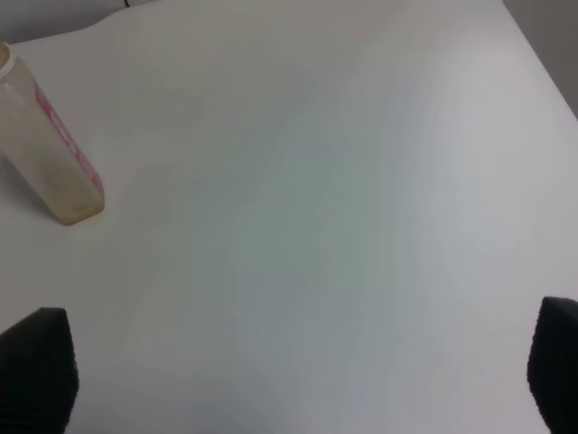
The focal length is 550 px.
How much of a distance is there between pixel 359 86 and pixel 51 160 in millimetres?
270

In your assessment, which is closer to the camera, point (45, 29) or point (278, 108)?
point (278, 108)

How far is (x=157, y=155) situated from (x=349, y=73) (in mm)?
193

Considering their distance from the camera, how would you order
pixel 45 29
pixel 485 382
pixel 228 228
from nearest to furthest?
pixel 485 382 → pixel 228 228 → pixel 45 29

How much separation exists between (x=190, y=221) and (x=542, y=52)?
390mm

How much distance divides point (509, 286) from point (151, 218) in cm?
26.5

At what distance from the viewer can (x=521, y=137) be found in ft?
1.46

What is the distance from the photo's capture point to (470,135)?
17.82 inches

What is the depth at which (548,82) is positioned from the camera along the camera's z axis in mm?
484

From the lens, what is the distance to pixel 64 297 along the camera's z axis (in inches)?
15.47

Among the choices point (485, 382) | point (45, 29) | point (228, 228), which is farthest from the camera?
point (45, 29)

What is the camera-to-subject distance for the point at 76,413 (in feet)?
1.11

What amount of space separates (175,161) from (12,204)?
0.14 meters

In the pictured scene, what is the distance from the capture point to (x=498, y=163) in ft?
1.42

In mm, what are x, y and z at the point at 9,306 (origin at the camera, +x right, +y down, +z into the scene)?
(-199, 62, 393)

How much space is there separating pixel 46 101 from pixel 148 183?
104 millimetres

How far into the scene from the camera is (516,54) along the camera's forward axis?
0.51 m

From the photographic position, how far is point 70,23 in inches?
24.50

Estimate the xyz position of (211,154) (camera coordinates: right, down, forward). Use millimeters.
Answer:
(-67, -54, 468)

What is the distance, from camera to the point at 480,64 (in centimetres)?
50.5

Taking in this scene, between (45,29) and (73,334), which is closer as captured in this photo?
(73,334)

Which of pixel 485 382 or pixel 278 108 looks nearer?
pixel 485 382

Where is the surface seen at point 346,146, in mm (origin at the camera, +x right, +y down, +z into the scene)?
(46, -60, 459)
